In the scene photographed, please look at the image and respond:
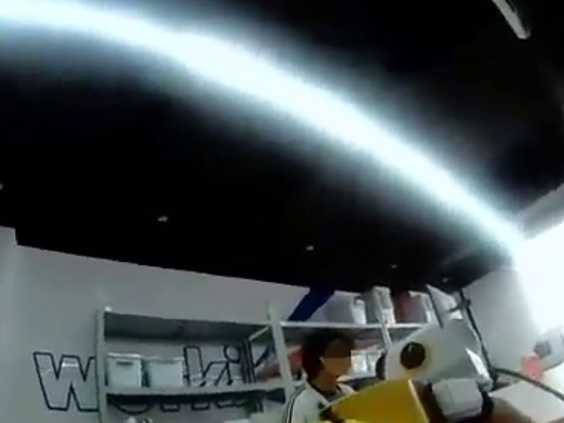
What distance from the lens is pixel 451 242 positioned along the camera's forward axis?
410.1 cm

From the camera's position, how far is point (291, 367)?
2885 mm

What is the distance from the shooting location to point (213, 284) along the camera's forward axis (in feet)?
11.199

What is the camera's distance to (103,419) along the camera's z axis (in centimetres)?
158.6

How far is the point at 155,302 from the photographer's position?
9.525ft

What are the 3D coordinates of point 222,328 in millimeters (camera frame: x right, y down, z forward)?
(-572, 1040, 2802)

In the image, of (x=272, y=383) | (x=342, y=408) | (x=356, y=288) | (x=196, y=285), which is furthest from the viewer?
(x=356, y=288)

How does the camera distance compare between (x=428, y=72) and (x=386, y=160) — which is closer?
(x=428, y=72)

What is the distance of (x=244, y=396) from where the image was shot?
8.903ft

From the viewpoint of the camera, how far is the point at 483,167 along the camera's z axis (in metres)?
2.929

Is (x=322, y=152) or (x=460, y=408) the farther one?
(x=322, y=152)

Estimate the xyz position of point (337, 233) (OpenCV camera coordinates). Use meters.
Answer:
(0.609, 0.241, 3.496)

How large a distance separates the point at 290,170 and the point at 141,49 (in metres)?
1.553

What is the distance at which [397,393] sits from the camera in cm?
12.7

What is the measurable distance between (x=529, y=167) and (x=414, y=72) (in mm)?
2167

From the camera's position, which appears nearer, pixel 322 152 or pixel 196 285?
pixel 322 152

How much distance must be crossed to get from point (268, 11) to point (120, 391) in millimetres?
2539

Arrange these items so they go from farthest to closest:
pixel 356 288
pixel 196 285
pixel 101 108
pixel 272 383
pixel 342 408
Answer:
pixel 356 288 → pixel 196 285 → pixel 272 383 → pixel 101 108 → pixel 342 408

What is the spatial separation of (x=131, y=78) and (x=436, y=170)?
2.737 metres

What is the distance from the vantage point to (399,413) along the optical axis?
11.7 cm

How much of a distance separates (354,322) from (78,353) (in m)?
3.123

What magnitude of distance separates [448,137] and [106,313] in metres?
3.166

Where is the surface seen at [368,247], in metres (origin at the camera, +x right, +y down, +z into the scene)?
(1.051, 0.432, 3.829)
